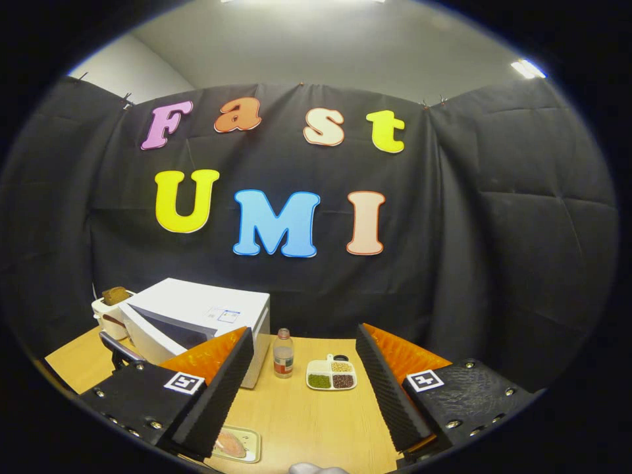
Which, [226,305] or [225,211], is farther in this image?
[225,211]

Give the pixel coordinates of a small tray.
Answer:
[236, 445]

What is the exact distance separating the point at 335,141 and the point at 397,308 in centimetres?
89.1

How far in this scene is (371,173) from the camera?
858mm

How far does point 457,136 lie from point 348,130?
0.53 meters

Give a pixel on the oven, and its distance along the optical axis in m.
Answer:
(197, 323), 0.406 m

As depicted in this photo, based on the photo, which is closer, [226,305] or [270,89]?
[226,305]

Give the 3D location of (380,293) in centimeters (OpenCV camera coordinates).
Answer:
(28.8, 27.9, 87.3)

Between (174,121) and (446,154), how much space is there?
134.6 centimetres

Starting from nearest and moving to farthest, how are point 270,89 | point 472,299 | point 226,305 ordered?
point 226,305 < point 472,299 < point 270,89

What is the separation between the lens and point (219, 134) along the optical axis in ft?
2.57

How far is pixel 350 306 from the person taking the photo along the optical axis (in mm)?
873

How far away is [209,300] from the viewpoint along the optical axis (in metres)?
0.54

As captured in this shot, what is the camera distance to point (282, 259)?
2.792 feet

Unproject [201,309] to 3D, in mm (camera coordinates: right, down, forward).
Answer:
(-307, 220, 479)

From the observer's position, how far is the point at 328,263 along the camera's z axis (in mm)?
864

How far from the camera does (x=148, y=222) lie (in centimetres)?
76.2

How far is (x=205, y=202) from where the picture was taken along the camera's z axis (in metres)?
0.80

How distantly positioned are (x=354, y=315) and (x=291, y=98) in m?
1.19
